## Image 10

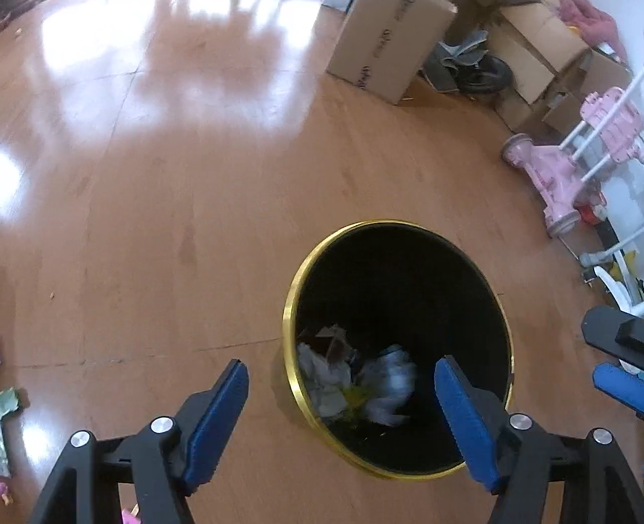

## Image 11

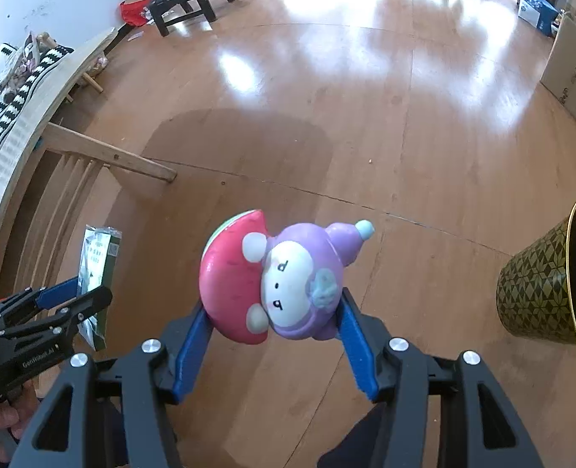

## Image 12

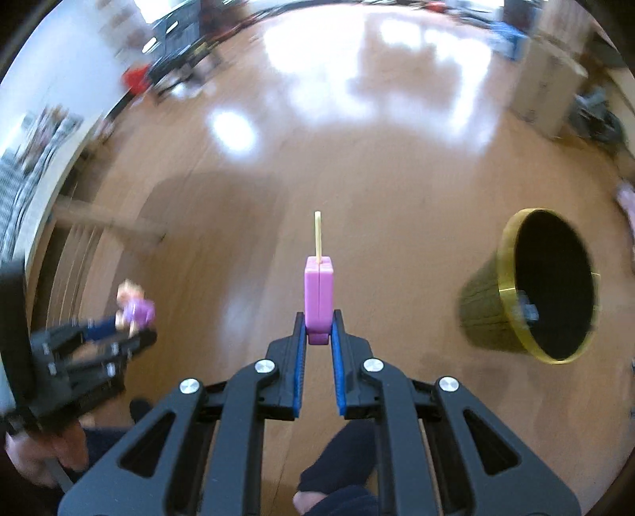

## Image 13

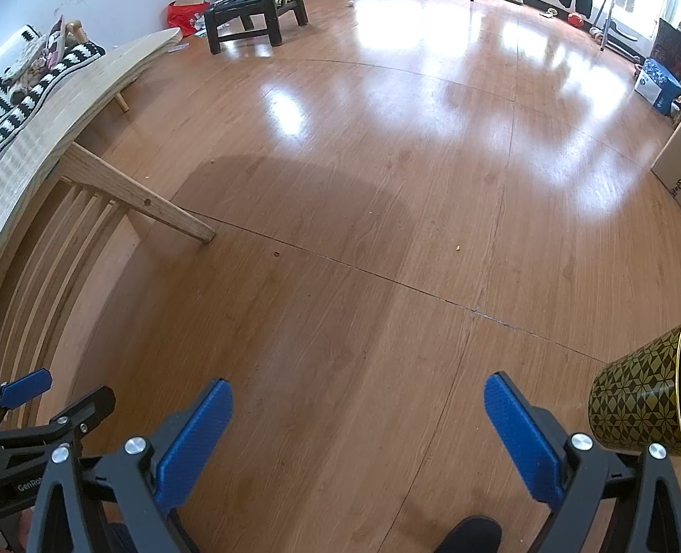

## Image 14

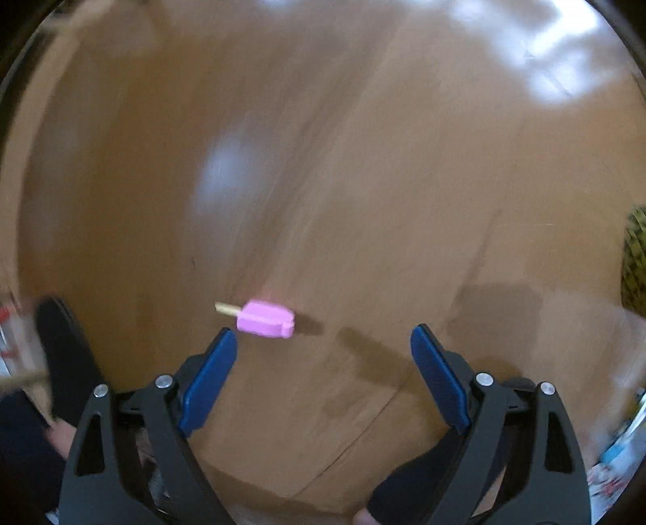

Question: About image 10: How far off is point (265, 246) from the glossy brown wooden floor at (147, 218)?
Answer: 8.8 inches

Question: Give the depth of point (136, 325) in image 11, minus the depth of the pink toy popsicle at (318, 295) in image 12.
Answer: 18.2 inches

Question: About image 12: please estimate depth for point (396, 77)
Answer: 31.1 inches

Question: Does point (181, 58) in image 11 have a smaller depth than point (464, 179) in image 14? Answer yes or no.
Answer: no

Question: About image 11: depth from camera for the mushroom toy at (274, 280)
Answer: 3.9 inches

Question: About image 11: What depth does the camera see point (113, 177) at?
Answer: 30.5 inches

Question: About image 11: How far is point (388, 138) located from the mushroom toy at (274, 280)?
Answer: 23.6 inches

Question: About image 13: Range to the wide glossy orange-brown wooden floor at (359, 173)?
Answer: 27.6 inches

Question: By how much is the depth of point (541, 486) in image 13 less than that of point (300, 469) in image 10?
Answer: 12.6 inches

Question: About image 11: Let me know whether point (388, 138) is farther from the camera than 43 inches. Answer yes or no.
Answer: no

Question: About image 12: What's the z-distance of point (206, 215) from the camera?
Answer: 26.8 inches

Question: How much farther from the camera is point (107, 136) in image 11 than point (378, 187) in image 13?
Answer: 8.4 inches

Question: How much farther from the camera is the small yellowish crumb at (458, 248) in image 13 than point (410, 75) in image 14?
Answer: 17.7 inches

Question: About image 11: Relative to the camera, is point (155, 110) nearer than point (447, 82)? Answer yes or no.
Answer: no

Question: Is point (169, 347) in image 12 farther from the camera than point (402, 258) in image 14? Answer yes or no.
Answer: yes

